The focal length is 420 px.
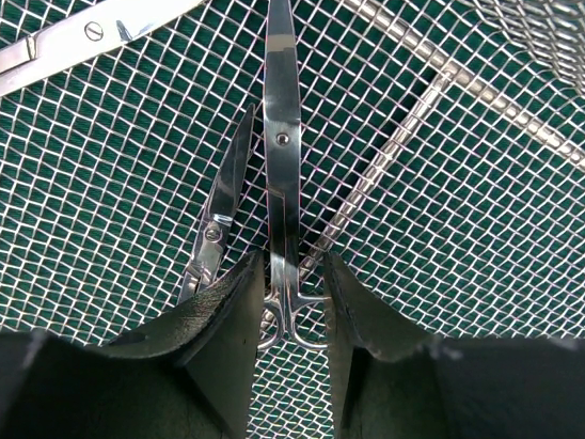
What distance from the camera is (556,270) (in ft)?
0.52

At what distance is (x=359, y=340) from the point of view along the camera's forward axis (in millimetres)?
72

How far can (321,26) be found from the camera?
0.12 meters

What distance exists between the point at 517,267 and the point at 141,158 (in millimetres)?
143

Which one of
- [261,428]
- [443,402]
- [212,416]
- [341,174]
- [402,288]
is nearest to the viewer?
[443,402]

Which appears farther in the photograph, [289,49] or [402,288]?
[402,288]

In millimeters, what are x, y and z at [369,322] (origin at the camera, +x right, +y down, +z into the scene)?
(15, 20, 83)

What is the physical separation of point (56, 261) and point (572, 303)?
200mm

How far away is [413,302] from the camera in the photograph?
0.17 meters

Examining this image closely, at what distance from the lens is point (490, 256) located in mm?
156

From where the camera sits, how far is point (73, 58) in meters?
0.12

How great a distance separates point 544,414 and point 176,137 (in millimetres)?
121

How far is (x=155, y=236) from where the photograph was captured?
0.15 meters

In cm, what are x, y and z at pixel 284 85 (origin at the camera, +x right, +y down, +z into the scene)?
(-0.2, -3.9, 12.2)

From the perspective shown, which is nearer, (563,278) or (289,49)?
(289,49)

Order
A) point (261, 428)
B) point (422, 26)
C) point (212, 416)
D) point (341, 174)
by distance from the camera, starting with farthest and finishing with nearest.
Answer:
1. point (261, 428)
2. point (341, 174)
3. point (422, 26)
4. point (212, 416)

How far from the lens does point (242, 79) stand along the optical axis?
0.402 feet

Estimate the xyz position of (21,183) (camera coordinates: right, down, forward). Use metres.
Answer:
(-0.087, -0.012, 0.137)

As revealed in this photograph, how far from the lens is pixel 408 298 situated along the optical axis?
165 millimetres

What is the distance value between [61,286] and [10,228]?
2.7 cm

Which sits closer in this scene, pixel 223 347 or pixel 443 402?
pixel 443 402

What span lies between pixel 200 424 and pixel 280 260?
0.09m

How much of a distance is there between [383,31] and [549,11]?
0.150 feet
